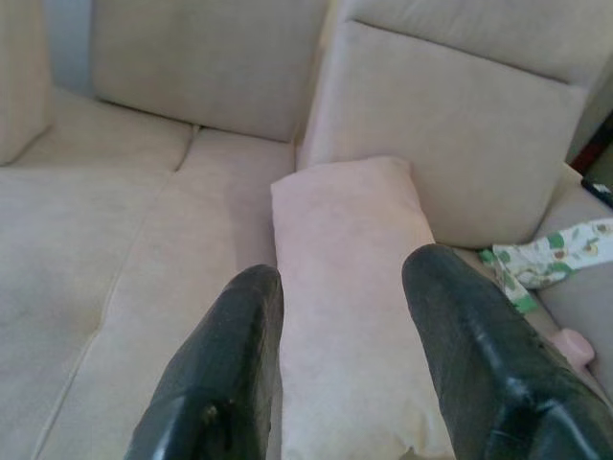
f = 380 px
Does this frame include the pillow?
Yep
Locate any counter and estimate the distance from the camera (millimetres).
I'd need a view that shows the counter, and this one doesn't.
